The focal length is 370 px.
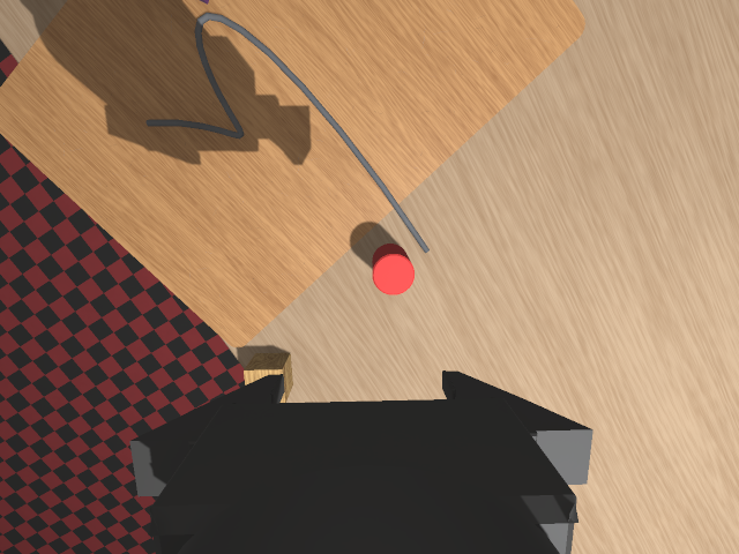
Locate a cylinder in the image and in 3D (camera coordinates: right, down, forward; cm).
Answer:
(392, 269), at (1.9, -0.6, 31.0)

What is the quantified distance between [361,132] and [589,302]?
0.281 metres

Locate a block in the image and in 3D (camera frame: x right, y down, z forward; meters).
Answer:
(270, 366), at (-0.096, 0.087, 0.363)

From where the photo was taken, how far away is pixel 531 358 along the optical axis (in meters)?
0.392

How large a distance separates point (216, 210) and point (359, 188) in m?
0.138

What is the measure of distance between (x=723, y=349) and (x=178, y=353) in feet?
3.870

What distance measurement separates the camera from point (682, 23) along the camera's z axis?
31.8 cm

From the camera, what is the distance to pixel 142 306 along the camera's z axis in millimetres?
1064

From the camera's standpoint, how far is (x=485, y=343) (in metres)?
0.389

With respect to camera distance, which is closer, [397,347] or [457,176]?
[457,176]

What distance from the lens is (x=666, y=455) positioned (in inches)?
16.51

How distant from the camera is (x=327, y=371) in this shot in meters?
0.397

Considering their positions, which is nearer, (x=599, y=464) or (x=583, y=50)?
(x=583, y=50)

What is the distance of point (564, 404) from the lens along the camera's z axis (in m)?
0.405

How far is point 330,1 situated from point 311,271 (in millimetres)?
235

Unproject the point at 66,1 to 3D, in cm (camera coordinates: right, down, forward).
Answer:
(-25.7, -23.4, 31.7)

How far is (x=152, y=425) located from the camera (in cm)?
115.6

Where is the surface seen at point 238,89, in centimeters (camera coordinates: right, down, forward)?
(-11.6, -16.7, 33.2)
